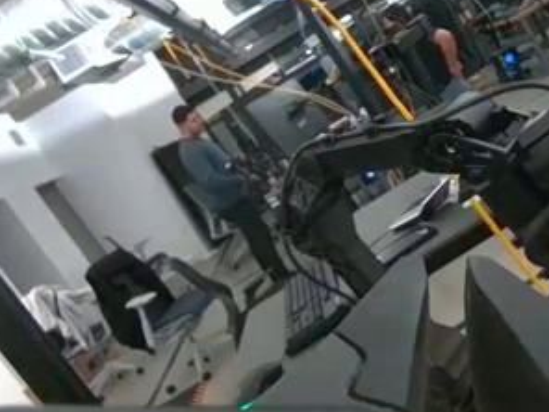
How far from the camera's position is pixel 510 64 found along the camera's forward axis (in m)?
5.426

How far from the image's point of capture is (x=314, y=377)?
0.213 ft

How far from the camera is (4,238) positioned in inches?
214.12

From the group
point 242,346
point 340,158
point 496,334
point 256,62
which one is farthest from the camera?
point 256,62

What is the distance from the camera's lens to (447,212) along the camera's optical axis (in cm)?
119.9

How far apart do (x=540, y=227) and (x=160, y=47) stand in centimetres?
535.3

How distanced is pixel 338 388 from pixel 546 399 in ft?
0.085

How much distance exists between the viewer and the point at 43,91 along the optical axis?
5.512 metres

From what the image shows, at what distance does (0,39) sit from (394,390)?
4.955 m

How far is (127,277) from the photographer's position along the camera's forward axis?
4438 millimetres

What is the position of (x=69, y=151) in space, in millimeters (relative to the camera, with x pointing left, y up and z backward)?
(1708, 478, -5573)

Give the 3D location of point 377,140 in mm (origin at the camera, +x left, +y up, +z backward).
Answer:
(-104, 65, -592)

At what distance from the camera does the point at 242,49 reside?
5358 millimetres

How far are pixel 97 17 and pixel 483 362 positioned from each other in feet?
16.084

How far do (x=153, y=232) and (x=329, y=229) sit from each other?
5.048 m

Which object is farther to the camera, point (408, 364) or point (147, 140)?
point (147, 140)

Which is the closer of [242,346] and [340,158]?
[340,158]

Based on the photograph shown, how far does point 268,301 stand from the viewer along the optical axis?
170.3cm

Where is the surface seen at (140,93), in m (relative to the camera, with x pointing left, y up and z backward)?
(1.143, 0.993, -5.579)

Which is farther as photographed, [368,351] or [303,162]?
[303,162]

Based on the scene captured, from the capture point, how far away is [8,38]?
450.6cm

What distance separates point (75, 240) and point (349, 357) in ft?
18.824

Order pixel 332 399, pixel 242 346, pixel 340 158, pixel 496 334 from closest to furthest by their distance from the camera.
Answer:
pixel 332 399 < pixel 496 334 < pixel 340 158 < pixel 242 346
